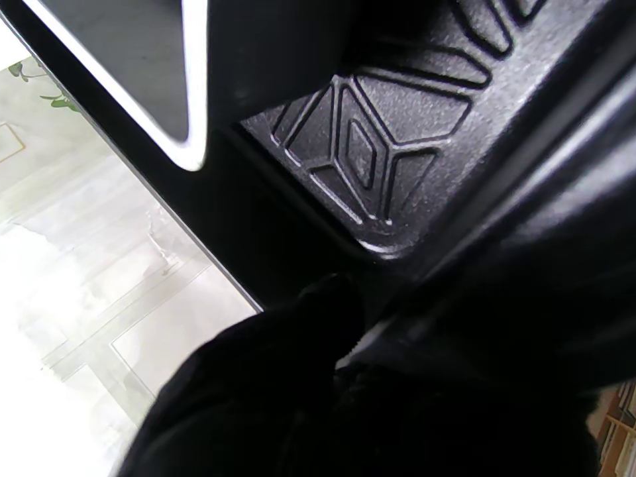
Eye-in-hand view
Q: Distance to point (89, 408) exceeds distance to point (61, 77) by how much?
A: 34.6 cm.
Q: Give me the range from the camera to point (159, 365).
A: 56.6 cm.
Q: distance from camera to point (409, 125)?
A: 12.2 cm.
